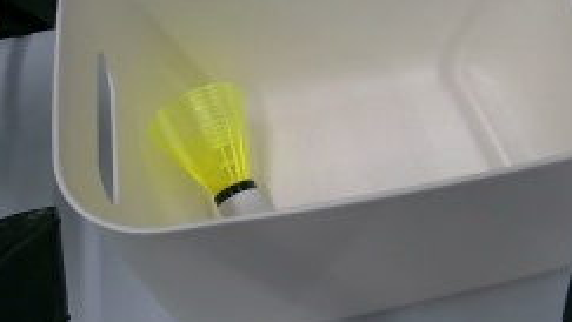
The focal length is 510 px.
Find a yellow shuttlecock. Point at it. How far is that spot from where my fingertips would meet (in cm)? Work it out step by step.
Where the fingertips would meet: at (303, 215), depth ≈ 11.2 cm
Yellow shuttlecock: at (208, 144), depth ≈ 29.6 cm
Forward = object depth − fingertip depth = 29.6 − 11.2 = 18.4 cm
Right of the fingertips ≈ -4.0 cm
Down from the fingertips ≈ -3.0 cm
Distance = √(forward² + right² + down²) = √(18.4² + (-4.0)² + (-3.0)²) = 19.1 cm
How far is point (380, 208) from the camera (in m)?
0.157
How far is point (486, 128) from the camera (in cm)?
34.0
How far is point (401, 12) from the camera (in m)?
0.334
